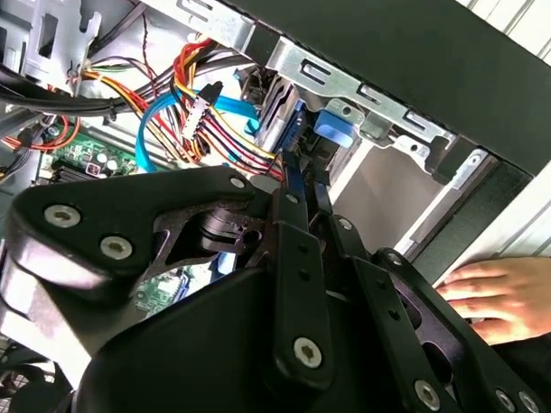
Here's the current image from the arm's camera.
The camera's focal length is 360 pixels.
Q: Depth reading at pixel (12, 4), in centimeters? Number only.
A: 25.5
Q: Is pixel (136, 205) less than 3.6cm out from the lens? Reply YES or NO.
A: NO.
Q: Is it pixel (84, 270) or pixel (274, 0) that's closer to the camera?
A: pixel (84, 270)
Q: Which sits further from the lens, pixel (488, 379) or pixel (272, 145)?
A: pixel (272, 145)
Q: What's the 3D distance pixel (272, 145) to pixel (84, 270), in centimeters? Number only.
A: 11.8
